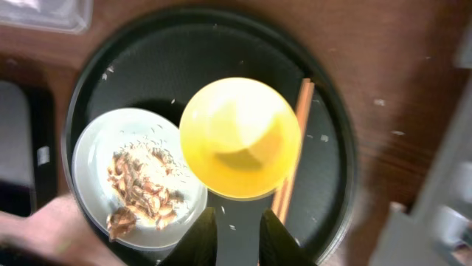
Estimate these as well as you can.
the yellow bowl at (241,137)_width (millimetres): 119
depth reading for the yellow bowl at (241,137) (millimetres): 277
